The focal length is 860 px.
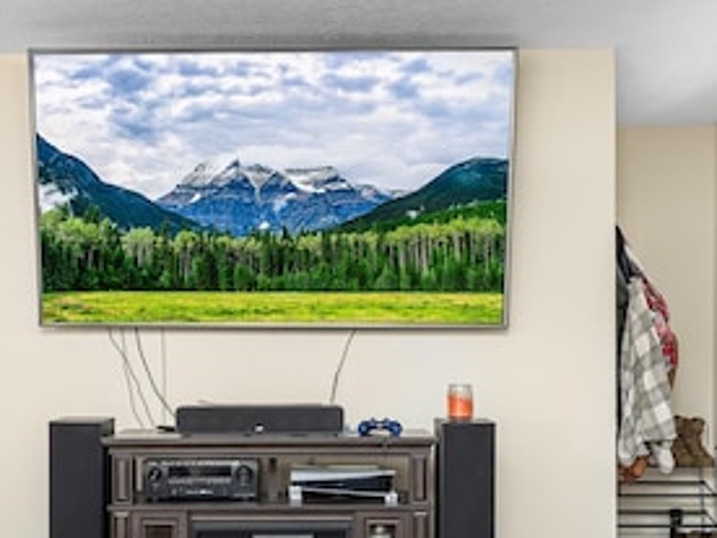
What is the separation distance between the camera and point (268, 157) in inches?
147

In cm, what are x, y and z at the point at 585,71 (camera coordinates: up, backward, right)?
(85, -392, 99)

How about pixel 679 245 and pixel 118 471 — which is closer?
pixel 118 471

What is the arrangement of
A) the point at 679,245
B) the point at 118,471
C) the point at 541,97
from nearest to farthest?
the point at 118,471 < the point at 541,97 < the point at 679,245

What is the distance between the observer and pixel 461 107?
12.1 feet

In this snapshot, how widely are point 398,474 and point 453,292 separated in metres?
0.82

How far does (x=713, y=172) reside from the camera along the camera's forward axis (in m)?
5.17

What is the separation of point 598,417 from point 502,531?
2.16 feet

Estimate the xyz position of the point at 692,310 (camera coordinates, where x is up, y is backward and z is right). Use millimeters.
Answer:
(-259, -5111, 1940)

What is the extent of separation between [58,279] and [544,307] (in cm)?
215

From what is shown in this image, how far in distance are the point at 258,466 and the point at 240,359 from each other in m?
0.59

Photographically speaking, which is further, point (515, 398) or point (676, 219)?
point (676, 219)

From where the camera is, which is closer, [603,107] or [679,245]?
[603,107]

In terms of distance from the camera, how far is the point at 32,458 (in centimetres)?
371

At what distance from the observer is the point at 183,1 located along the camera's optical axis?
336cm

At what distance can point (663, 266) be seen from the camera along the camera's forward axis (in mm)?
5118

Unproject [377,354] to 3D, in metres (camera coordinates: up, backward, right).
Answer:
(-0.39, -3.82, 0.08)

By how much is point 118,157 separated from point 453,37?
152 cm

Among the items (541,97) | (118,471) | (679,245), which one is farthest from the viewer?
(679,245)

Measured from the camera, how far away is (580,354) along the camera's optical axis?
3.84 m

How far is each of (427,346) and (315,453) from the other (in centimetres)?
77

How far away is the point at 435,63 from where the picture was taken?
3.65 m

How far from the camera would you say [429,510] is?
3.30m
